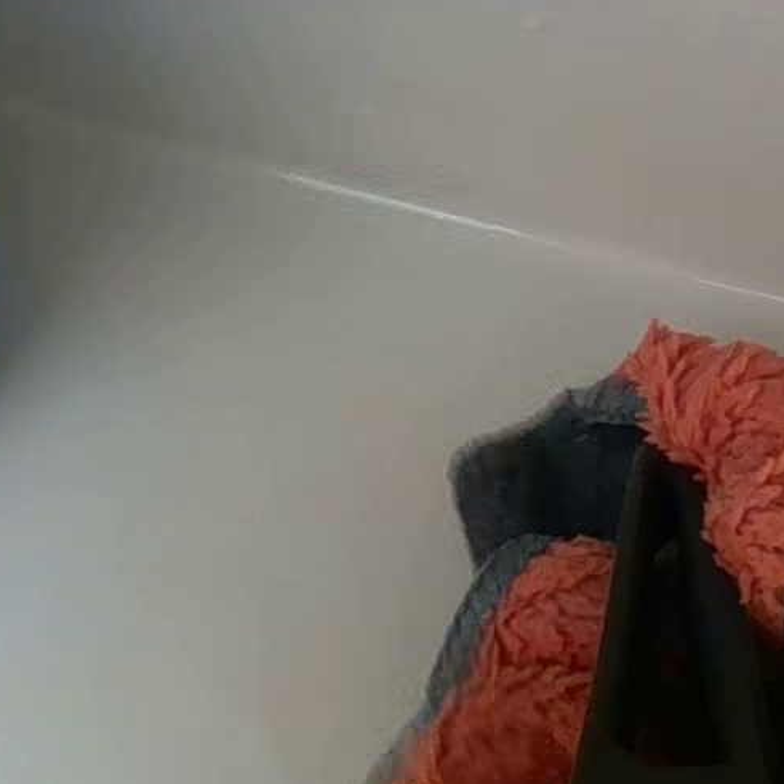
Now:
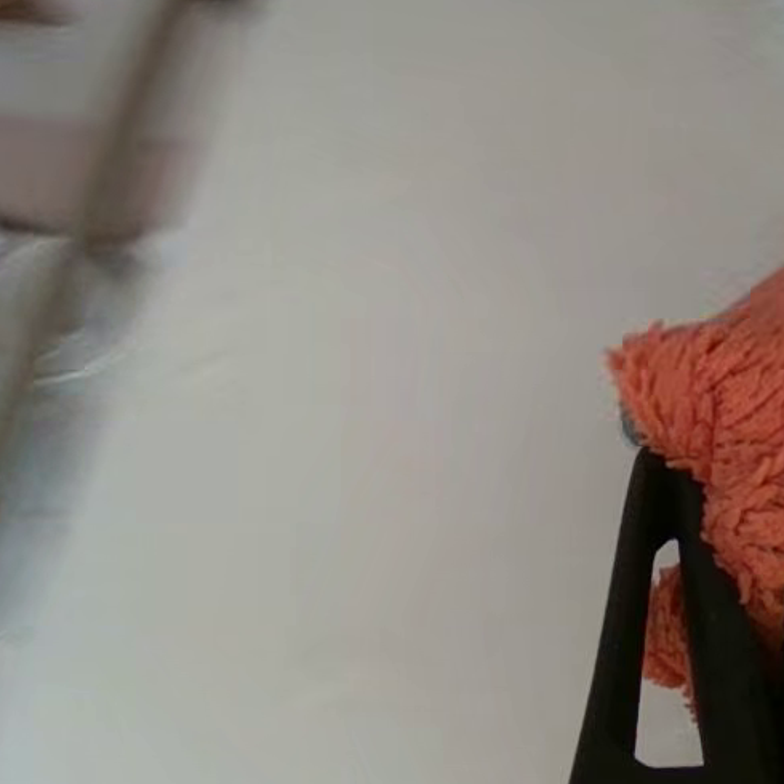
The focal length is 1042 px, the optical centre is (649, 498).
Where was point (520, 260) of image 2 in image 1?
out of view
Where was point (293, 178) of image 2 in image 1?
out of view
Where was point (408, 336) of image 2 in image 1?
out of view
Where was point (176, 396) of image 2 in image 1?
out of view
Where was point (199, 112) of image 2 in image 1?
out of view
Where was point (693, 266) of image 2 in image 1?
out of view
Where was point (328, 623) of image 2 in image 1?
out of view
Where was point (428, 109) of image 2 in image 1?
out of view
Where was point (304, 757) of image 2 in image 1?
out of view
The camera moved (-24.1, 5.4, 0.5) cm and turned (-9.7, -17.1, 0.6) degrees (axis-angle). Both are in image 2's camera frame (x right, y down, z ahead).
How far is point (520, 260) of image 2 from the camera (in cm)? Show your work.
Same point in image 1: out of view, so can't triangulate
Estimated depth ≈ 24.6 cm
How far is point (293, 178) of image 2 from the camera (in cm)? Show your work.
Same point in image 1: out of view, so can't triangulate
Estimated depth ≈ 25.9 cm
